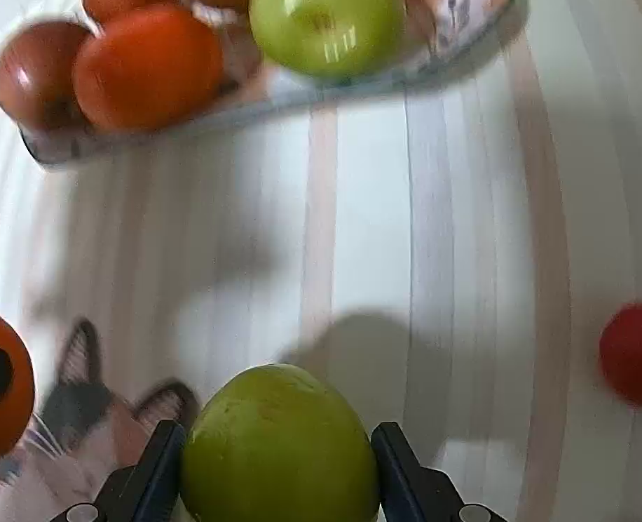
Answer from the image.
If I'm looking through this camera, how far away is the green apple located at (280, 489), in centimetres? Answer in a sentence.
The green apple located at (280, 489) has a depth from the camera of 8.5 cm.
For this image, determine the depth of the striped tablecloth located at (490, 264). (in centimetres) Answer in a sentence.
From the viewpoint of this photo, the striped tablecloth located at (490, 264) is 14.5 cm away.
What's the 3D distance the surface at (265, 87) to the striped tablecloth located at (490, 264), in centimetres? Answer in a sentence.
Measured in 3D, the distance from the surface at (265, 87) to the striped tablecloth located at (490, 264) is 11.7 cm.
